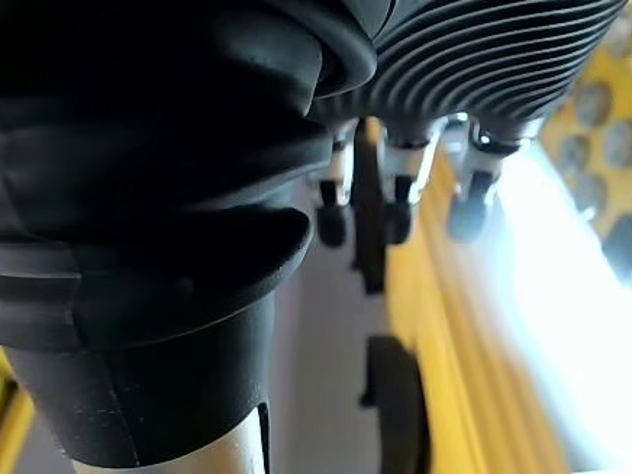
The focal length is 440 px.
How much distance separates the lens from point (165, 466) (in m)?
0.080

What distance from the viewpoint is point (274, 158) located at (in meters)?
0.065

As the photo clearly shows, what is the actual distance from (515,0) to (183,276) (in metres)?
0.074

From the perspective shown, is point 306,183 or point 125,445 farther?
point 306,183

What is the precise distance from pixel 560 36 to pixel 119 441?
11.4 cm

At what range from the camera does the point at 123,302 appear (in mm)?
63

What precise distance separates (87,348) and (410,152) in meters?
0.114

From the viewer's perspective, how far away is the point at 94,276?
0.211 feet

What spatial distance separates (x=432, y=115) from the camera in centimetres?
11.6

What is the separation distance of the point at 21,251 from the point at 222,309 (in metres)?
0.029

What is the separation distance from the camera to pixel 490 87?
0.104 m

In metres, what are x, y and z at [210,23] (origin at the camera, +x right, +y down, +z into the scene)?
(-0.012, -0.025, 0.056)

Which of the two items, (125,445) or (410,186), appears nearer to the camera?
(125,445)

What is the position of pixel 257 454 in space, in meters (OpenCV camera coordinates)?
(-0.013, 0.047, 0.091)

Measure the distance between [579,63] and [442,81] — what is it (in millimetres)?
29

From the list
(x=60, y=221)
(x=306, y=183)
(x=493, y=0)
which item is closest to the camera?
(x=60, y=221)

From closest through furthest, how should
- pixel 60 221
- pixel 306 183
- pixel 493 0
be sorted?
pixel 60 221, pixel 493 0, pixel 306 183

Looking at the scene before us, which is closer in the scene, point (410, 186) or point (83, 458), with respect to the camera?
point (83, 458)

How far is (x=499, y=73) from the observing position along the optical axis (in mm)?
98

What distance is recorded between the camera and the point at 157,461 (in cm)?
7.9

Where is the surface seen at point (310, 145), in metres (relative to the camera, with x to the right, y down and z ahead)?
(-0.001, -0.014, 0.071)

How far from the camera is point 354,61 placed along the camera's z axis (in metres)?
0.074
